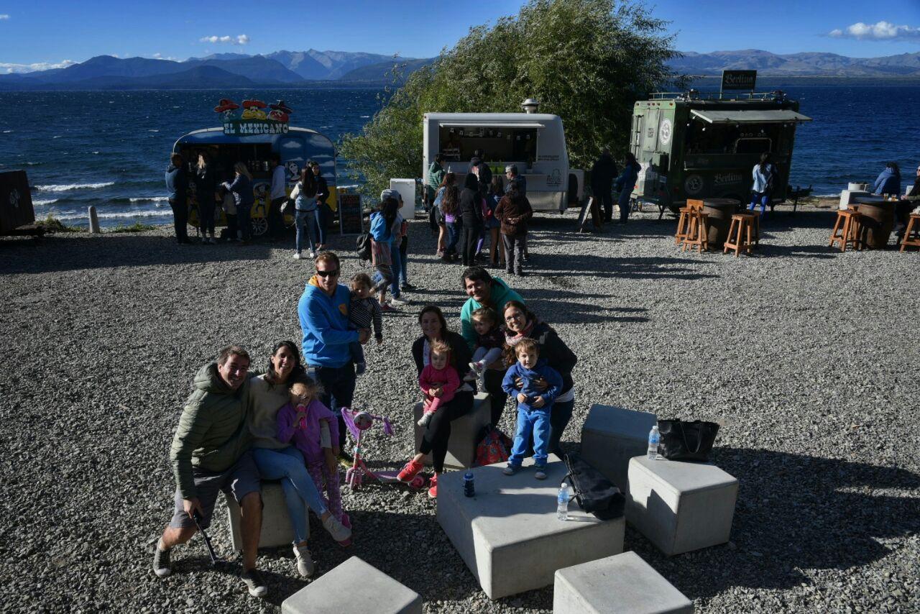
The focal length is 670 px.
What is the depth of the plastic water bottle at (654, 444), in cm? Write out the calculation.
Edge pixels: (655, 424), (652, 460)
Actual span ~ 24.9 cm
Apparent span = sqrt((655 - 652)**2 + (460 - 424)**2) = 36 px
Distance = focal length * actual span / apparent span = 670 * 24.9 / 36 = 463.4 cm
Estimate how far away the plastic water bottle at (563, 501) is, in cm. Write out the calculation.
Edge pixels: (566, 482), (562, 520)
Actual span ~ 23.9 cm
Apparent span = sqrt((566 - 562)**2 + (520 - 482)**2) = 38 px
Distance = focal length * actual span / apparent span = 670 * 23.9 / 38 = 421.4 cm
